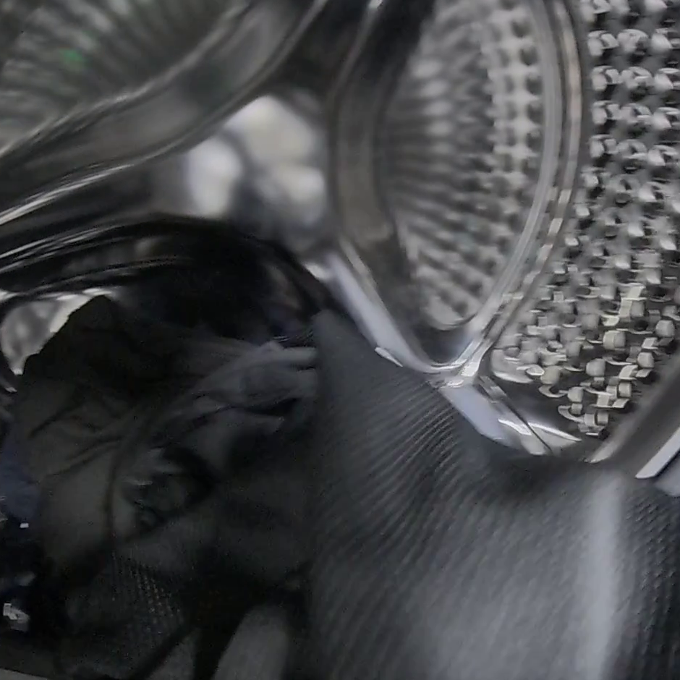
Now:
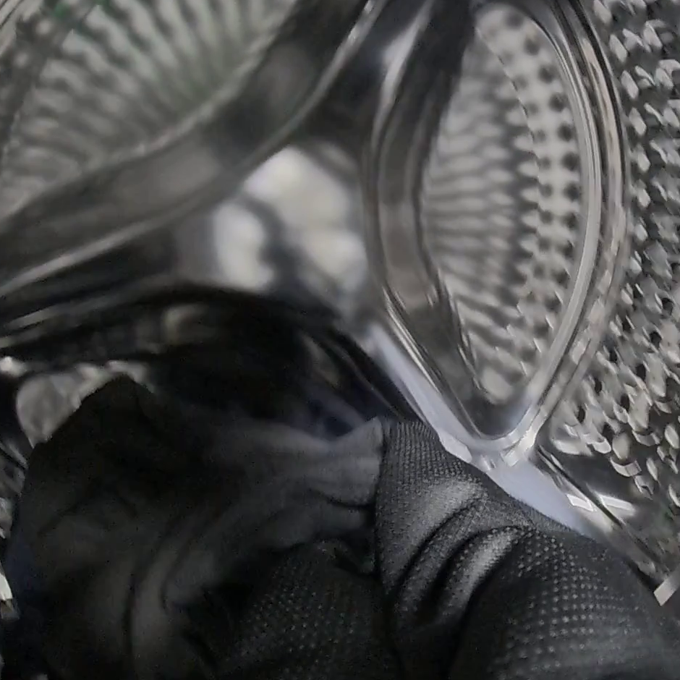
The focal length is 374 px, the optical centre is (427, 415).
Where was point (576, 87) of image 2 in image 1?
[546, 44]
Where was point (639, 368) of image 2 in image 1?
[576, 306]
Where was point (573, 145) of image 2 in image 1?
[538, 98]
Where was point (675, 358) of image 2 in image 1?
[608, 299]
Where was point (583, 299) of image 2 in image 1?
[531, 242]
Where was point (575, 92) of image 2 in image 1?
[545, 48]
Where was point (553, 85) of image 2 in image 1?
[525, 40]
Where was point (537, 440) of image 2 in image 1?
[479, 368]
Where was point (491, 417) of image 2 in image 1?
[438, 344]
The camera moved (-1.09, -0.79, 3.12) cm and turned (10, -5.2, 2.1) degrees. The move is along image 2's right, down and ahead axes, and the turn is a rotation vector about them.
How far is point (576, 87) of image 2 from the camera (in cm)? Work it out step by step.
Match in image 1: (546, 44)
Lens distortion: too large to triangulate
Depth ≈ 21.3 cm
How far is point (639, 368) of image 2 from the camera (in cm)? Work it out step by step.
Match in image 1: (576, 306)
Lens distortion: too large to triangulate
Depth ≈ 26.0 cm
